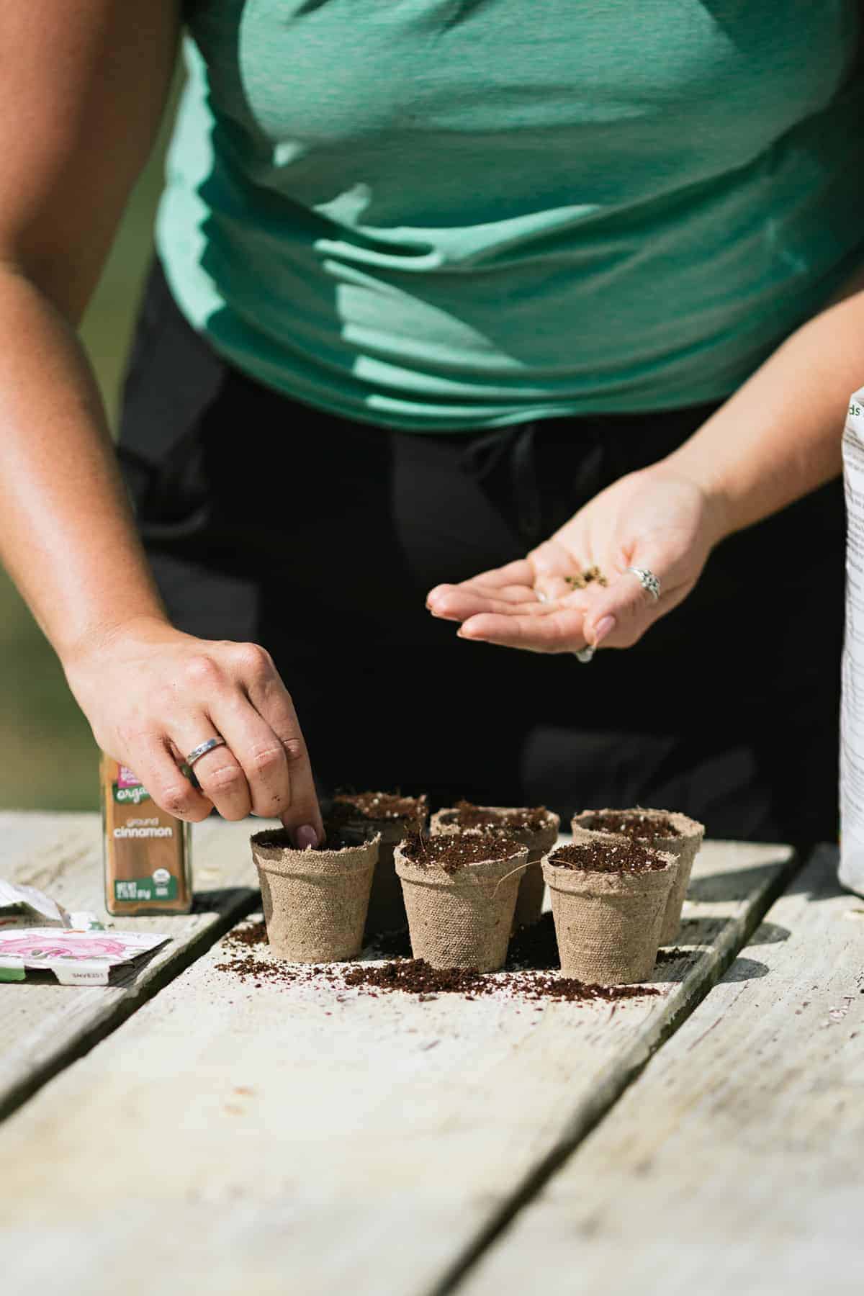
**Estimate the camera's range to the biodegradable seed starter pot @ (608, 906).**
1.195 meters, roughly.

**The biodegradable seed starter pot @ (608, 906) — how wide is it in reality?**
It's about 0.080 meters across.

